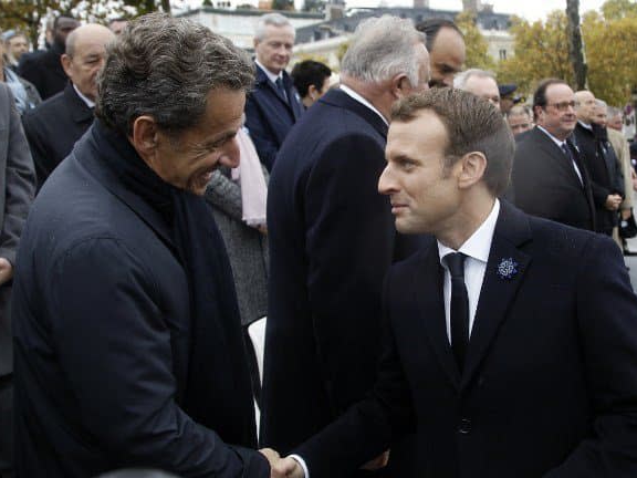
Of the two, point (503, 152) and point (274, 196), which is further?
point (274, 196)

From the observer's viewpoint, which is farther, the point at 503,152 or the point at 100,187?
the point at 503,152

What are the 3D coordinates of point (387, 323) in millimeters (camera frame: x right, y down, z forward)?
(214, 262, 2396)

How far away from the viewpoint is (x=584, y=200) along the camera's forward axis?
626 cm

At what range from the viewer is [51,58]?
6.84 metres

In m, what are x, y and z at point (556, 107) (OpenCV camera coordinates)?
(2.00, -1.10, 6.46)

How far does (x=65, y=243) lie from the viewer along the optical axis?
5.63ft

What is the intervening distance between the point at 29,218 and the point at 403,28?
175cm

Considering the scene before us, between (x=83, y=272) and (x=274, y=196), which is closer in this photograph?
(x=83, y=272)

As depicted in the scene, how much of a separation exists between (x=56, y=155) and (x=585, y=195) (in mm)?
4208

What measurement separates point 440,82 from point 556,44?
37768 mm

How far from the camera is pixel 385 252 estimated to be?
2819mm

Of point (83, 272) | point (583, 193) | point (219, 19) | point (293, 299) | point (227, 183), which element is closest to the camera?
point (83, 272)

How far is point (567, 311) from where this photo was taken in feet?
6.63

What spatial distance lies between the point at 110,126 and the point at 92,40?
2.75m

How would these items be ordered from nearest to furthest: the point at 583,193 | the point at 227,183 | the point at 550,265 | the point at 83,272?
the point at 83,272 → the point at 550,265 → the point at 227,183 → the point at 583,193

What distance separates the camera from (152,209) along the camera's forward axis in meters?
1.92

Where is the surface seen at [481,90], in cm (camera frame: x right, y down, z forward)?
(117, -106, 551)

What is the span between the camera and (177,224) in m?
2.00

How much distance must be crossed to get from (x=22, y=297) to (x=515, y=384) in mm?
1271

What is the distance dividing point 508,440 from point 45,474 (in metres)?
1.18

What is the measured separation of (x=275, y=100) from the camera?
17.6 ft

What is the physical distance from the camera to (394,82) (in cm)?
308
